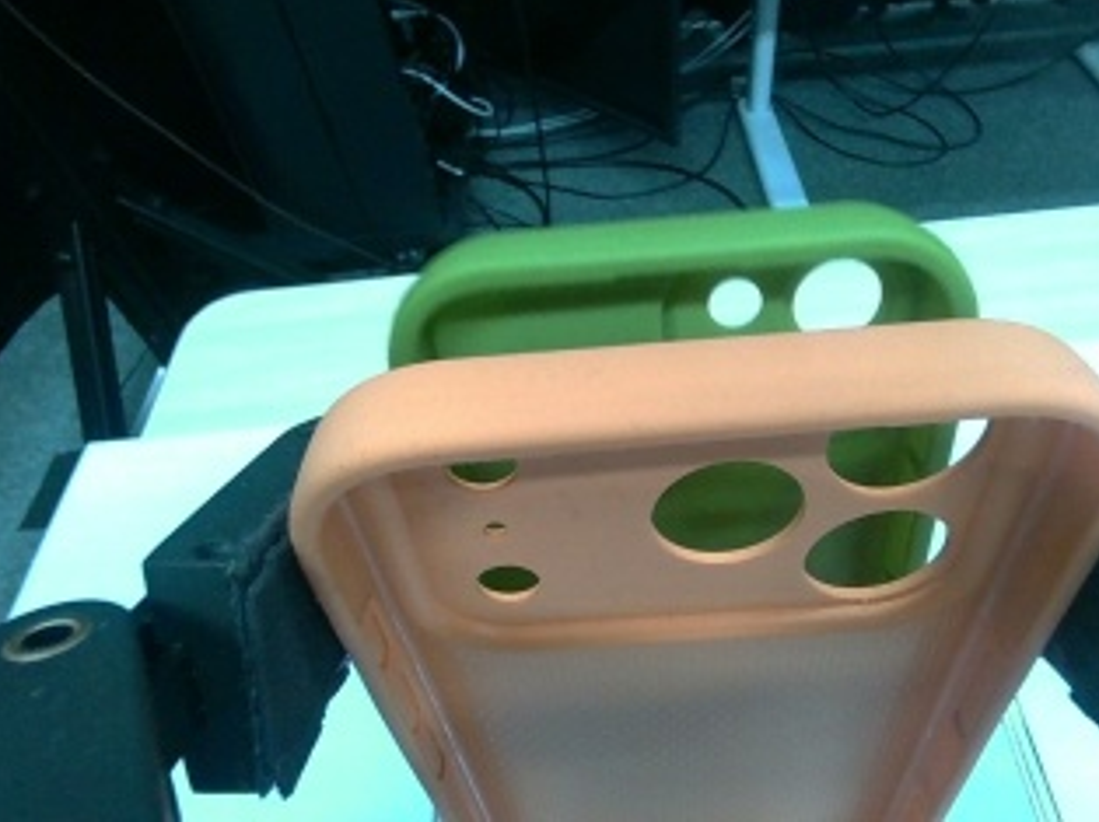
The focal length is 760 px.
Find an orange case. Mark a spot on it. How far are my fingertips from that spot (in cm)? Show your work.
Where the fingertips would meet: at (681, 453), depth ≈ 11.4 cm
Orange case: at (624, 673), depth ≈ 9.6 cm
Ahead = object depth − fingertip depth = 9.6 − 11.4 = -1.8 cm
Right of the fingertips ≈ -0.9 cm
Down from the fingertips ≈ 2.7 cm
Distance = √(ahead² + right² + down²) = √((-1.8)² + (-0.9)² + 2.7²) = 3.4 cm
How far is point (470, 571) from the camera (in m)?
0.086
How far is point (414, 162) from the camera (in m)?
1.202
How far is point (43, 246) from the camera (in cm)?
101.3
